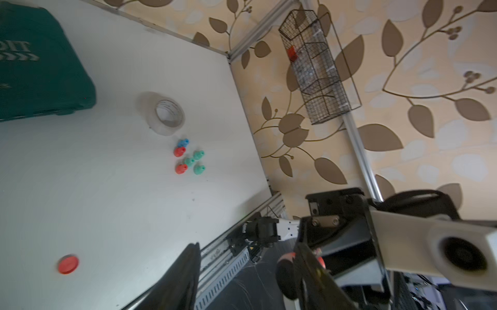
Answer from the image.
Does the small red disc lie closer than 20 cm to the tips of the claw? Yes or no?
no
